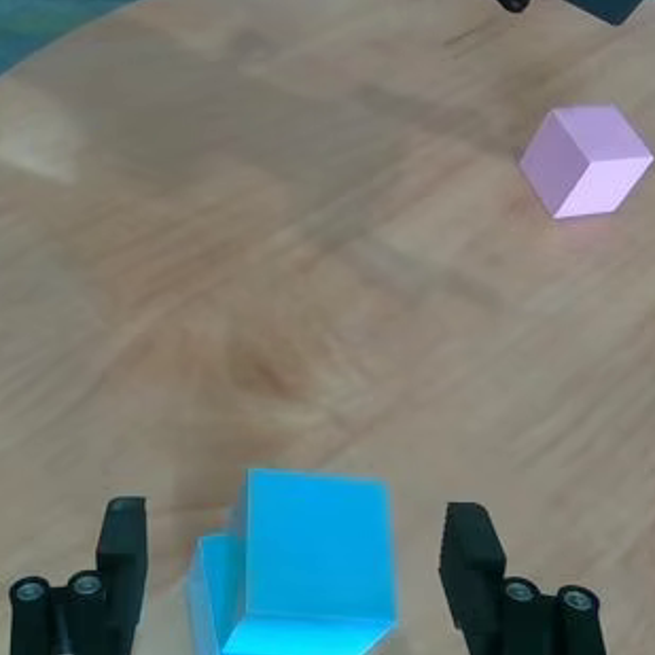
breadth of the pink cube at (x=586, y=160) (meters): 0.043
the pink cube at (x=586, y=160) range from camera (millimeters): 304
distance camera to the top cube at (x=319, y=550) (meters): 0.160
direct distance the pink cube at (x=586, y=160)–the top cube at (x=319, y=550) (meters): 0.208
